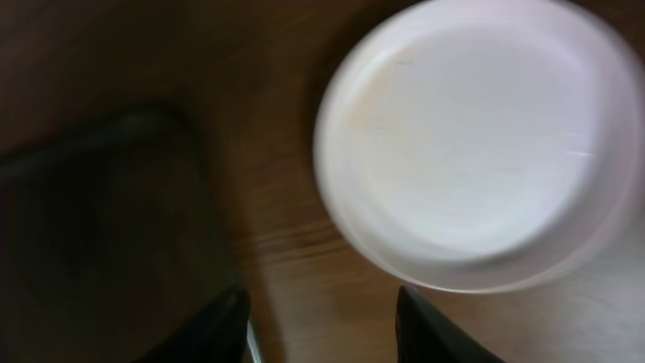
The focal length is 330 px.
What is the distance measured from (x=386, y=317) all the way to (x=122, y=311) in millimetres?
286

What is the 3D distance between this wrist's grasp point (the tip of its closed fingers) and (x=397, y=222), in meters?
0.164

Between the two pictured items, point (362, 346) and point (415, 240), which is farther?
point (362, 346)

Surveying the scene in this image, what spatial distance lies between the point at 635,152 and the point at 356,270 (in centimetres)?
19.6

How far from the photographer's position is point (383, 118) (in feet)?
0.777

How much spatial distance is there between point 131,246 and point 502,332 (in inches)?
13.67

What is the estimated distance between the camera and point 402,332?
8.7 centimetres

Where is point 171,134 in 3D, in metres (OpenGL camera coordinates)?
(-0.137, 0.042, -0.302)

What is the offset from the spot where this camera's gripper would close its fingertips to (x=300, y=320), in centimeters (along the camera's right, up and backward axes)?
(-1.7, -9.0, -19.6)

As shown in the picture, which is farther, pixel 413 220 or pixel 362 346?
pixel 362 346

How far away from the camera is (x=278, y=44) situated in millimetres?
260

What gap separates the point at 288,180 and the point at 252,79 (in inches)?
3.53

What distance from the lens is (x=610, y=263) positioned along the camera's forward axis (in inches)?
8.48

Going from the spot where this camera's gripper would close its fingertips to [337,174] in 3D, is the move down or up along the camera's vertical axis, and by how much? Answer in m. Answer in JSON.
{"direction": "up", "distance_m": 0.039}

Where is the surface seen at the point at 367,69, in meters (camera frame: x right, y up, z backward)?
(0.033, 0.076, -0.223)

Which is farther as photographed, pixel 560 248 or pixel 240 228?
pixel 240 228

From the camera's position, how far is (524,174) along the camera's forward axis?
21.9 cm

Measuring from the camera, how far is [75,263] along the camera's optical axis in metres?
0.365

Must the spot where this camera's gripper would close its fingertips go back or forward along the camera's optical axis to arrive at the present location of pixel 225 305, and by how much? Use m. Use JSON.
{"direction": "back", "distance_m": 0.018}

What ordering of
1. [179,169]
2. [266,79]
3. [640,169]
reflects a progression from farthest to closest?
1. [179,169]
2. [266,79]
3. [640,169]

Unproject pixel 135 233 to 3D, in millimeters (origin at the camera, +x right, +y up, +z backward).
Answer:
(-188, -54, -332)

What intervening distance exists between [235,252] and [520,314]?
9.26 inches

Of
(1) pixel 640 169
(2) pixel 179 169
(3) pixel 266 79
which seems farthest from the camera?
(2) pixel 179 169

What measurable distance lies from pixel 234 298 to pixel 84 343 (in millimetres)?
424

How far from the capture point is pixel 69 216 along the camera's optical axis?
0.357 m

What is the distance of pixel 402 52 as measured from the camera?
21.9cm

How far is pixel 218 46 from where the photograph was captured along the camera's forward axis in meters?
0.276
